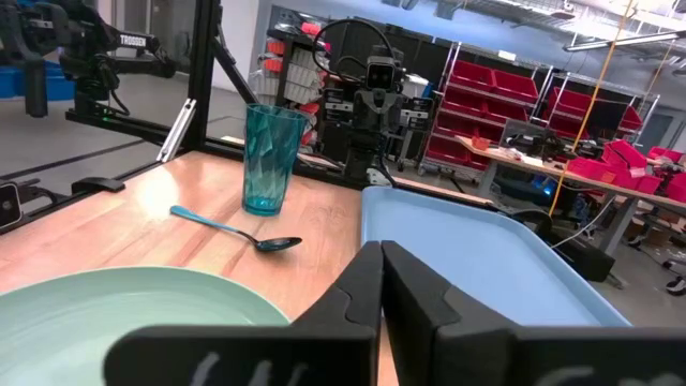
Would cropping away the left half of the photo leave the part of the plate located at (68, 315) in it?
A. yes
B. no
Answer: B.
If this image were spun half a turn, would the gripper appear left of the thin light-blue handle located at (179, 210)?
A. no
B. yes
Answer: B.
